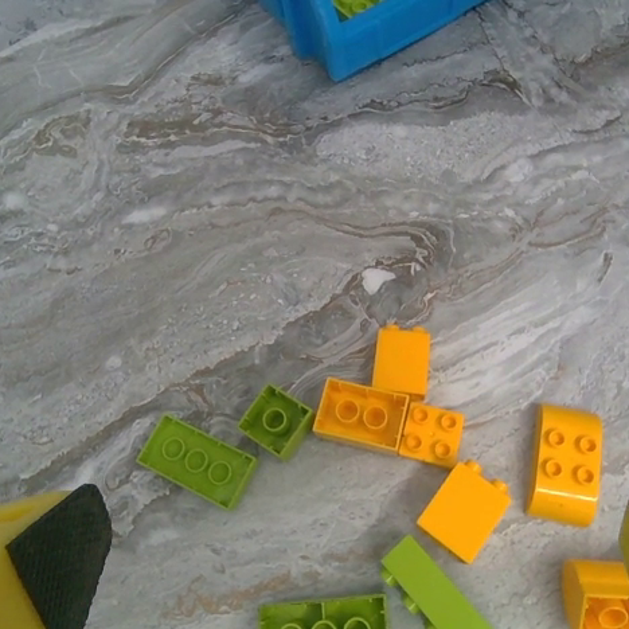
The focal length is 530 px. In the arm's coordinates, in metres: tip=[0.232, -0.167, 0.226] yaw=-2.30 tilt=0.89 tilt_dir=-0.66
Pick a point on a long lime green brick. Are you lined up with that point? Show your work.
Long lime green brick: pixel (453, 621)
Where the gripper would land if lowered vertically: (393, 555)
Gap right in the image ≈ 0.027 m
Gap up in the image ≈ -0.029 m
Image right, in the arm's axes = (cos(yaw), sin(yaw)) = (cos(-2.30), sin(-2.30)) = (-0.666, -0.746)
Image up, in the arm's axes = (-sin(yaw), cos(yaw)) = (0.746, -0.666)
Move = gap right · image right + gap up · image up = 0.027 · (-0.666, -0.746) + (-0.029) · (0.746, -0.666) = (-0.040, -0.001) m
Goal = tip + move = (0.232, -0.167) + (-0.040, -0.001) = (0.192, -0.168) m
Distance to move = √((-0.040)² + (-0.001)²) = 0.040 m
Lined up (within 0.02 m)? 0.040 ≥ 0.02, so no
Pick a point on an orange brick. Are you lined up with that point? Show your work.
Orange brick: pixel (432, 429)
Where the gripper would land if lowered vertically: (393, 555)
Gap right in the image ≈ 0.024 m
Gap up in the image ≈ 0.065 m
Image right, in the arm's axes = (cos(yaw), sin(yaw)) = (cos(-2.30), sin(-2.30)) = (-0.666, -0.746)
Image up, in the arm's axes = (-sin(yaw), cos(yaw)) = (0.746, -0.666)
Move = gap right · image right + gap up · image up = 0.024 · (-0.666, -0.746) + 0.065 · (0.746, -0.666) = (0.033, -0.061) m
Goal = tip + move = (0.232, -0.167) + (0.033, -0.061) = (0.265, -0.228) m
Distance to move = √(0.033² + (-0.061)²) = 0.069 m
Lined up (within 0.02 m)? 0.069 ≥ 0.02, so no
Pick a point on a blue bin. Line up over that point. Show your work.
Blue bin: pixel (348, 46)
Where the gripper would land if lowered vertically: (393, 555)
Gap right in the image ≈ -0.018 m
Gap up in the image ≈ 0.331 m
Image right, in the arm's axes = (cos(yaw), sin(yaw)) = (cos(-2.30), sin(-2.30)) = (-0.666, -0.746)
Image up, in the arm's axes = (-sin(yaw), cos(yaw)) = (0.746, -0.666)
Move = gap right · image right + gap up · image up = -0.018 · (-0.666, -0.746) + 0.331 · (0.746, -0.666) = (0.259, -0.207) m
Goal = tip + move = (0.232, -0.167) + (0.259, -0.207) = (0.491, -0.374) m
Distance to move = √(0.259² + (-0.207)²) = 0.332 m
Lined up already (within 0.02 m)? 0.332 ≥ 0.02, so no
